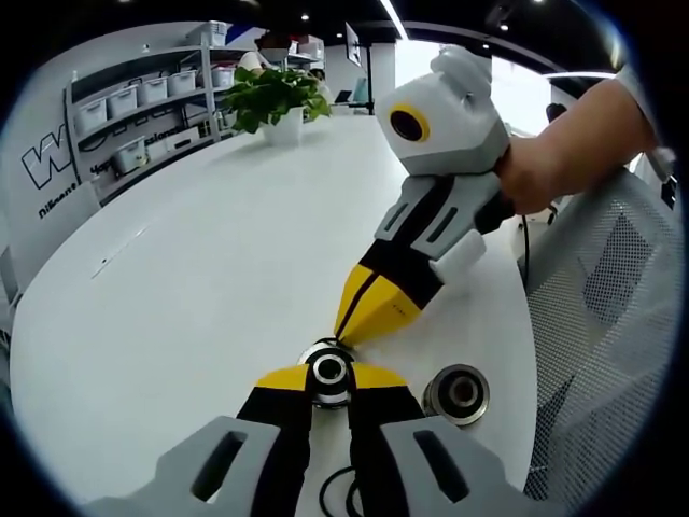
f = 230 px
Which is the far one, the spot at pixel (168, 183) or the spot at pixel (295, 266)?
spot at pixel (168, 183)
What's the camera's distance to the spot at pixel (157, 181) in cm? Round it. Leave out the unit.
57
Roughly how far is the spot at pixel (440, 228) from the spot at pixel (182, 222) in the actual scene in cm? Round it. Leave out the unit.
38
Tell me how far it is between the spot at pixel (295, 266) and the spot at pixel (168, 183). Answer in cm. Round it. Leave out the unit.
61
Along the viewing direction, how far away is the spot at pixel (440, 228) in cm? Round it. Leave out the unit.
11
